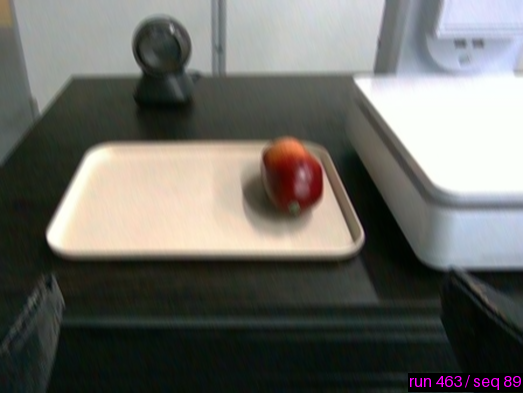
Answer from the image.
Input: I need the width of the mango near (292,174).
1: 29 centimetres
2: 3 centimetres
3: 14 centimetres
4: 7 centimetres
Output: 4
